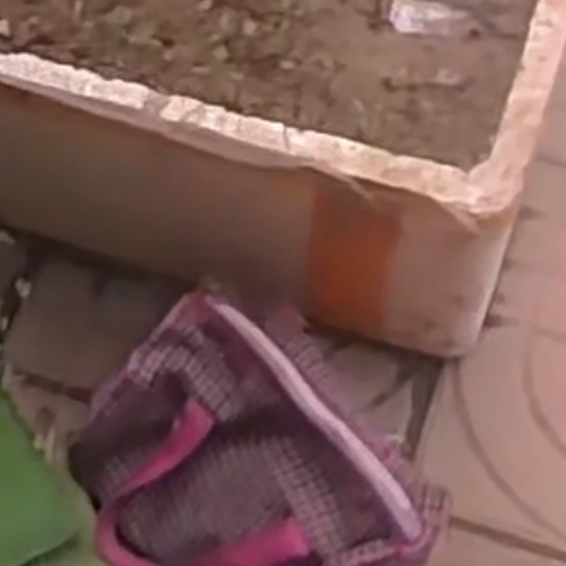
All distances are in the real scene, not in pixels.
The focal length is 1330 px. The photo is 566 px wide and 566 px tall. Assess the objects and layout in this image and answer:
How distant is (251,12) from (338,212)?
0.16 meters

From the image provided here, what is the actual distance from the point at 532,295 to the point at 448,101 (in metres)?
0.20

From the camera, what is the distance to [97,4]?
88.7 centimetres

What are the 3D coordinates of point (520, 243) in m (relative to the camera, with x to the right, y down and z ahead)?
(0.178, -0.031, 1.008)

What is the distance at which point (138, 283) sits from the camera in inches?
40.31

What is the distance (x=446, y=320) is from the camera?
0.91 meters

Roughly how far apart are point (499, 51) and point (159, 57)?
0.23 metres

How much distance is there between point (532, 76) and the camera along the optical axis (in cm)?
82.7

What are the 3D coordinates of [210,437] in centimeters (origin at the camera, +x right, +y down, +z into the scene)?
(-4.7, 9.7, 85.5)

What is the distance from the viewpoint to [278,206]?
33.33 inches

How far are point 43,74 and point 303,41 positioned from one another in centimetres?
17.8

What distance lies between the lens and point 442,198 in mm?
785

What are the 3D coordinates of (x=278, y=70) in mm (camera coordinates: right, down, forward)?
(-3, -138, 856)

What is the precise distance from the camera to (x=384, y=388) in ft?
3.17

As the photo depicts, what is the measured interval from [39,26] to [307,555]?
384 millimetres

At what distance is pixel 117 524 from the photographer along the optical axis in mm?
868

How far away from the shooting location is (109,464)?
2.821ft

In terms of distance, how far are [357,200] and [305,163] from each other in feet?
0.15
